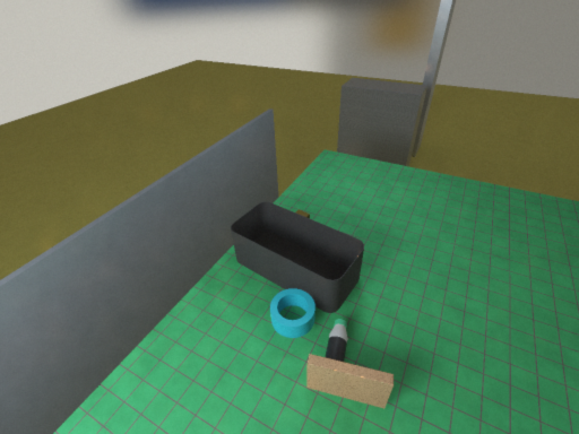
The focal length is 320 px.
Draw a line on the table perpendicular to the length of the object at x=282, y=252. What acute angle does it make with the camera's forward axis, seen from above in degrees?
About 36 degrees
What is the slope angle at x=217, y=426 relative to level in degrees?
About 0 degrees
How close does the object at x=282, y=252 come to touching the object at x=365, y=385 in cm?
About 17.3 centimeters
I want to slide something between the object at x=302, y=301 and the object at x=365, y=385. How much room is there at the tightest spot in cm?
About 10.0 centimeters
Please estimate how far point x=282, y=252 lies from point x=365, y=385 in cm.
About 47.3 centimeters
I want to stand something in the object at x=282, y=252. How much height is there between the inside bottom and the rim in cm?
About 12.6 centimeters
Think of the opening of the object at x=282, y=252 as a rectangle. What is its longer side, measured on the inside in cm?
About 35.3 centimeters
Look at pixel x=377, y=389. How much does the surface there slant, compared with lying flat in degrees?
About 90 degrees
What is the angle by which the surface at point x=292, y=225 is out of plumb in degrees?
About 0 degrees
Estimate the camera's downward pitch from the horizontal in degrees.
About 39 degrees
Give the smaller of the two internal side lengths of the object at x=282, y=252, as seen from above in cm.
About 16.5 centimeters
